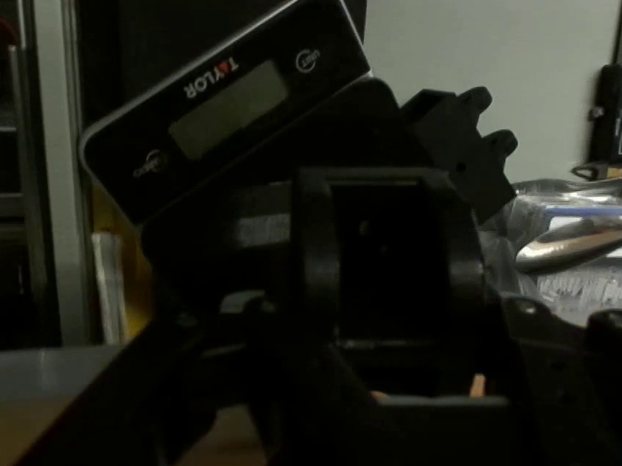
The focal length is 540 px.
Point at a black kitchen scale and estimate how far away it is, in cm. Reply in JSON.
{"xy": [279, 106], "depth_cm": 26.7}
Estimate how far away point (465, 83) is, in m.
0.32
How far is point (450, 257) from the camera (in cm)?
13.0
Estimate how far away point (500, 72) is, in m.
0.32
